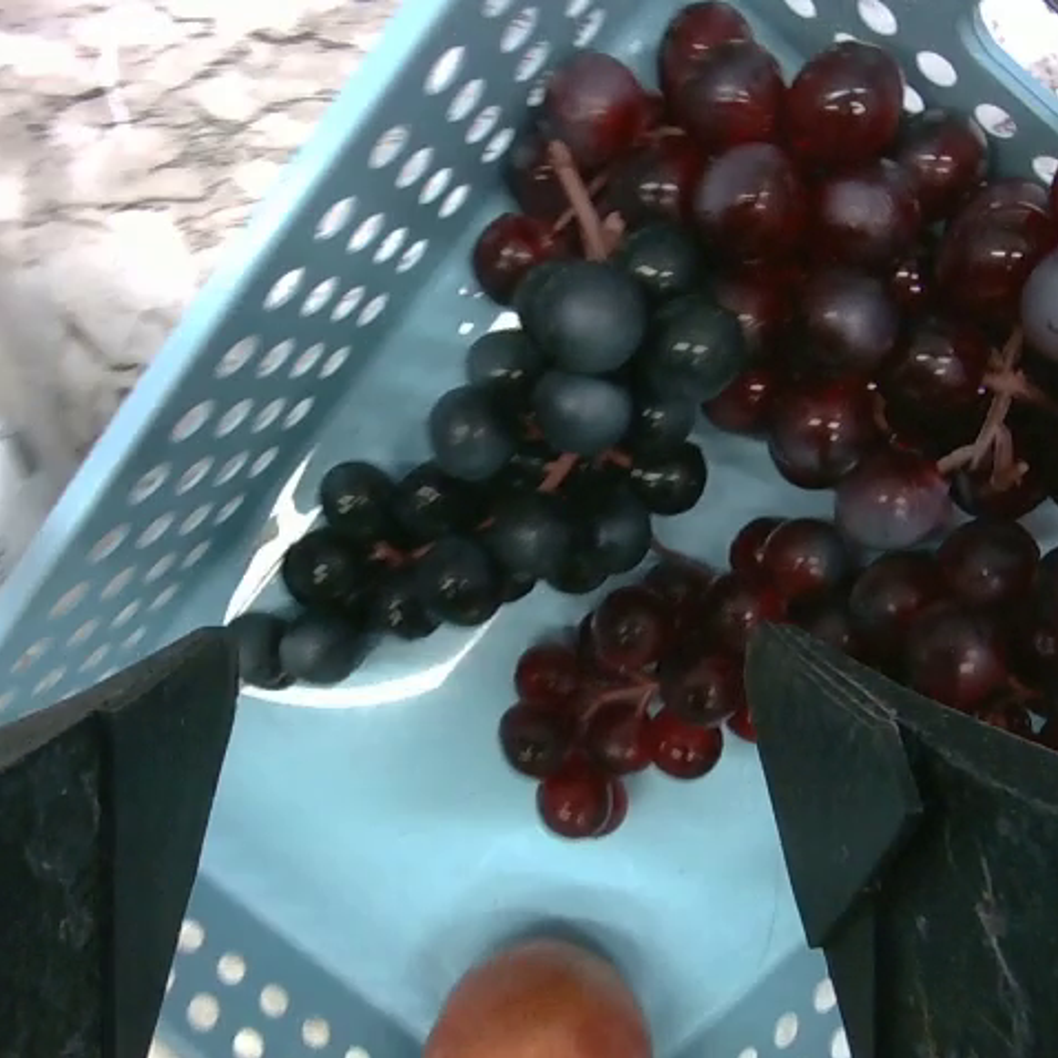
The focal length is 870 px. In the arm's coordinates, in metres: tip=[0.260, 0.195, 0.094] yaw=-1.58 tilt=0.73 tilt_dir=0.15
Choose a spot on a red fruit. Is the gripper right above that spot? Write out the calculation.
Red fruit: at (538, 1008)
Spot straight below the gripper: (512, 605)
Error right in the picture: about 0.002 m
Error up in the picture: about -0.107 m
Picture right, in the arm's axes = (cos(yaw), sin(yaw)) = (cos(-1.58), sin(-1.58)) = (-0.009, -1.000)
Picture up, in the arm's axes = (-sin(yaw), cos(yaw)) = (1.000, -0.009)
Move = error right * picture right + error up * picture up = 0.002 * (-0.009, -1.000) + (-0.107) * (1.000, -0.009) = (-0.107, -0.001) m
Target = tip + move = (0.260, 0.195) + (-0.107, -0.001) = (0.153, 0.194) m
Length of the move = sqrt((-0.107)^2 + (-0.001)^2) = 0.107 m
Lined up (within 0.02 m)? 0.107 >= 0.02, so no
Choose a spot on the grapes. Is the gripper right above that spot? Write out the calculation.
Grapes: at (857, 377)
Spot straight below the gripper: (512, 605)
Error right in the picture: about 0.065 m
Error up in the picture: about 0.045 m
Picture right, in the arm's axes = (cos(yaw), sin(yaw)) = (cos(-1.58), sin(-1.58)) = (-0.009, -1.000)
Picture up, in the arm's axes = (-sin(yaw), cos(yaw)) = (1.000, -0.009)
Move = error right * picture right + error up * picture up = 0.065 * (-0.009, -1.000) + 0.045 * (1.000, -0.009) = (0.044, -0.065) m
Target = tip + move = (0.260, 0.195) + (0.044, -0.065) = (0.304, 0.130) m
Length of the move = sqrt(0.044^2 + (-0.065)^2) = 0.078 m
Lined up (within 0.02 m)? 0.078 >= 0.02, so no
